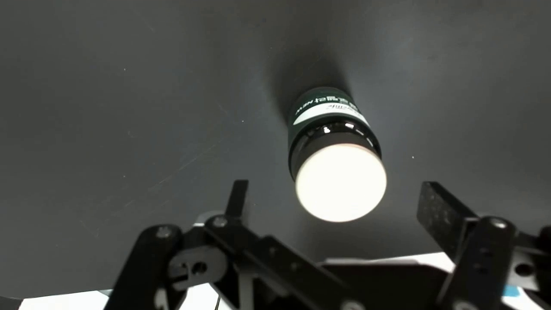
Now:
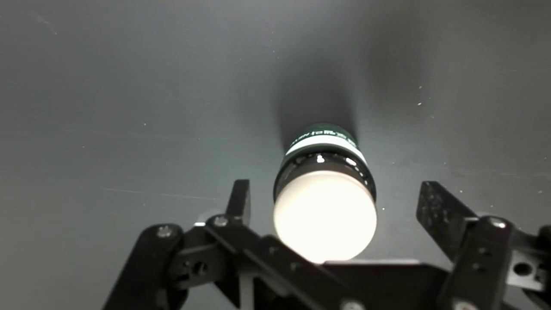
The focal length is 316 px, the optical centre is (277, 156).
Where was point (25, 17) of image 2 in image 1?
out of view
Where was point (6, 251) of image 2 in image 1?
out of view
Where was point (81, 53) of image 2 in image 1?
out of view
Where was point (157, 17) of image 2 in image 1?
out of view
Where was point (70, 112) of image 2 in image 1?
out of view
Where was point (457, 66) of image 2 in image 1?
out of view
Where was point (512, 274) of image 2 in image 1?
on the gripper
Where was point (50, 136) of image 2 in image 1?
out of view
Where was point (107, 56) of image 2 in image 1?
out of view
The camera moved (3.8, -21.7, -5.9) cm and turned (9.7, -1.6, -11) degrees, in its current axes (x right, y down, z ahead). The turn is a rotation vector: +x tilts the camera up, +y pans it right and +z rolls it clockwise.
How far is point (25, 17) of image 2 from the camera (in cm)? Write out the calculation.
Match in image 1: out of view, so can't triangulate
Estimated depth ~ 27.3 cm
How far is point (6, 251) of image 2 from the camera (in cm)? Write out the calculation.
Match in image 1: out of view, so can't triangulate
Estimated depth ~ 35.1 cm
